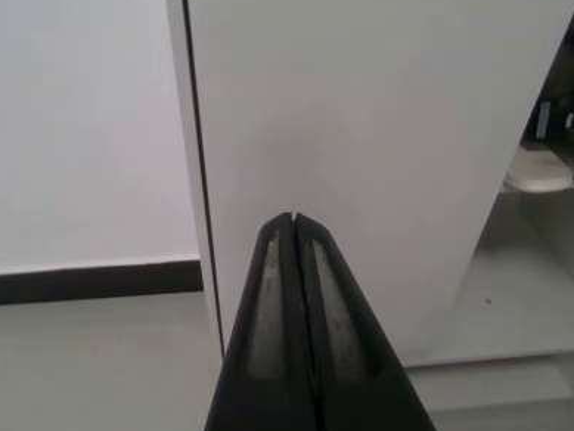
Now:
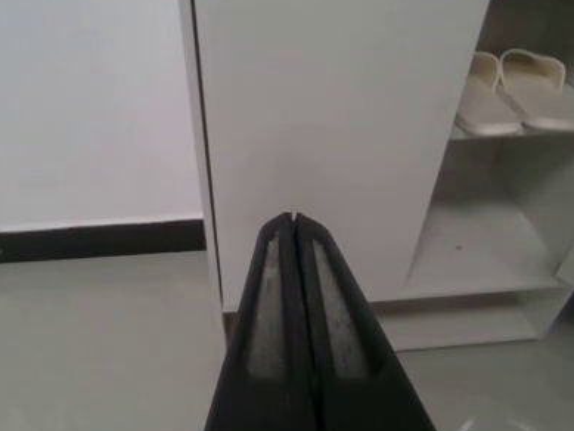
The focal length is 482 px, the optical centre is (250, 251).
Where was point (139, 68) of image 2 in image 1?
[131, 102]
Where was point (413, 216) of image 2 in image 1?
[447, 286]
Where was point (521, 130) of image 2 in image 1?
[573, 184]
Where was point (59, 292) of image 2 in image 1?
[45, 342]
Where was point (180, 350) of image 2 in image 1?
[177, 412]
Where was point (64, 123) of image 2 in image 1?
[47, 161]
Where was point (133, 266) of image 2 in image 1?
[127, 311]
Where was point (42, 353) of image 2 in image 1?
[24, 414]
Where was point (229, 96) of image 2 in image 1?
[233, 163]
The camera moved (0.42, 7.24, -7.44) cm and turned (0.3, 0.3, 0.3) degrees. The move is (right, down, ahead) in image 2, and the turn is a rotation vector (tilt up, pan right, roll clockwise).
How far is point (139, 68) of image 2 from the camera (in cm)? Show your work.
Match in image 1: (131, 102)
Lens distortion: small
With the camera's turn undone = (131, 102) rotated by (-0.3, -0.3, -0.3) degrees = (128, 105)
Shift in y = 105 - 68 = 37 px
Pixels from centre = 105 - 251 = -146 px
Depth = (focal length · move down - pixels from centre · move ahead) / shift = (482 · 7.24 - (-146) · (-7.44)) / 37 = (3489.68 - 1086.24) / 37 = 2403.44 / 37 = 65.0 cm
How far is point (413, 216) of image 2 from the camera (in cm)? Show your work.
Match in image 1: (447, 286)
Lens distortion: small
With the camera's turn undone = (447, 286) rotated by (-0.3, -0.3, -0.3) degrees = (444, 287)
Shift in y = 287 - 216 = 71 px
Pixels from centre = 287 - 251 = 36 px
Depth = (focal length · move down - pixels from centre · move ahead) / shift = (482 · 7.24 - 36 · (-7.44)) / 71 = (3489.68 - (-267.84)) / 71 = 3757.52 / 71 = 52.9 cm
